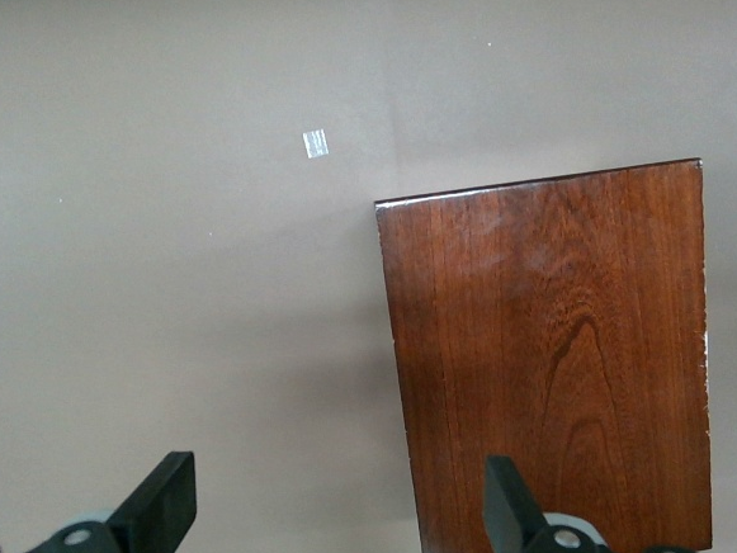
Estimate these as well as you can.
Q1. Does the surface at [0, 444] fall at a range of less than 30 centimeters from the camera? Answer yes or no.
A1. No

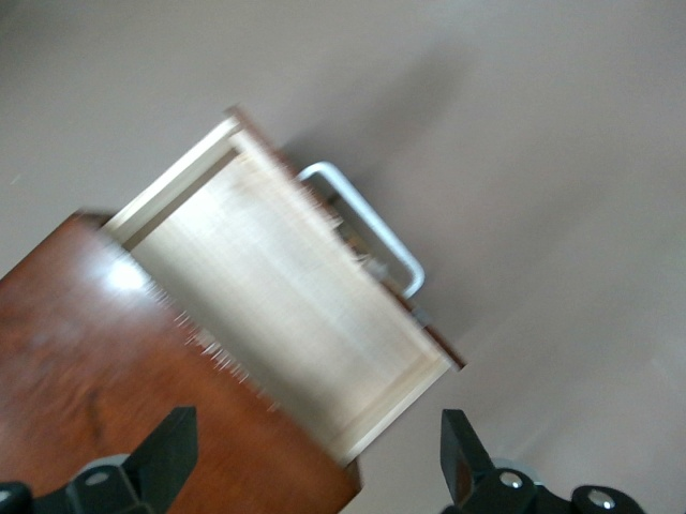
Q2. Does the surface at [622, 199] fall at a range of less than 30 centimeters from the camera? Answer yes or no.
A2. No

